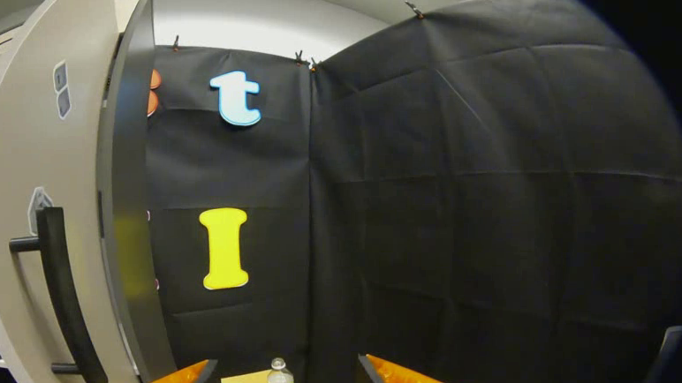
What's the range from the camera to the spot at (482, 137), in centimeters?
63.6
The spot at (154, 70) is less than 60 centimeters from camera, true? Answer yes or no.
No.
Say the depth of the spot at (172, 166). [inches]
33.3
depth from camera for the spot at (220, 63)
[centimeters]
98.8
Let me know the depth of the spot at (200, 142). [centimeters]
91.5
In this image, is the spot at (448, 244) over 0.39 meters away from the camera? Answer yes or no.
Yes.
